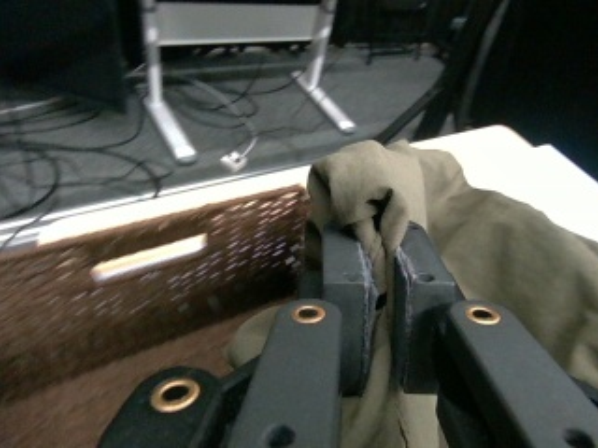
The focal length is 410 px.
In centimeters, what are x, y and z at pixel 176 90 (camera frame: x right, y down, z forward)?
(-53.6, -59.1, 184.3)

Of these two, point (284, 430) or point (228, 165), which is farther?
point (228, 165)

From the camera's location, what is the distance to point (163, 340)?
13.90 inches

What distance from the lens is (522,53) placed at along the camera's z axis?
1297 mm

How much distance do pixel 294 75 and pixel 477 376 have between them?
2.20 metres

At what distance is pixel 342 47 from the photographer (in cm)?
244.1

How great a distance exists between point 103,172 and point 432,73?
6.378ft

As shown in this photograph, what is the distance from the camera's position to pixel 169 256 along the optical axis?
1.084ft

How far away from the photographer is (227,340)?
361mm

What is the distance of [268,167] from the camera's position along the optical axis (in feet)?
5.27

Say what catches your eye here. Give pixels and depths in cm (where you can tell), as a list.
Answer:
- basket [79,299]: 30.9 cm
- garment [518,252]

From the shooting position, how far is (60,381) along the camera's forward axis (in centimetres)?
31.9

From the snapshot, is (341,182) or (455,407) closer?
(455,407)

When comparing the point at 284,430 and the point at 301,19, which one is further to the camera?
the point at 301,19

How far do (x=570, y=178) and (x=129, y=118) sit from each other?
1577 mm

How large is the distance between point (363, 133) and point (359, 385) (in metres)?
1.86

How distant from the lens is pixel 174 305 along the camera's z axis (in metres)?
0.37

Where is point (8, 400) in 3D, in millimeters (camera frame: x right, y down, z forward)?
(-205, 125, 305)
